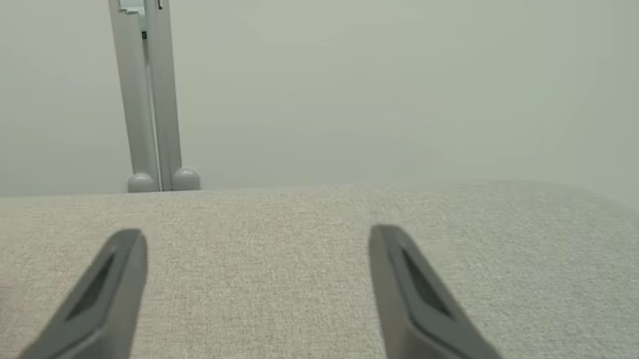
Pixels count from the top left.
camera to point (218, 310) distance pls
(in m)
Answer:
0.303 m
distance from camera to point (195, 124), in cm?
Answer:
75.5 cm
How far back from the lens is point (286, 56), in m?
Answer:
0.740 m
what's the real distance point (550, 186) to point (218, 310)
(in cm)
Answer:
32.5 cm
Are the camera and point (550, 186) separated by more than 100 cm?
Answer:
no
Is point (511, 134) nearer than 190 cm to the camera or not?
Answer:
yes
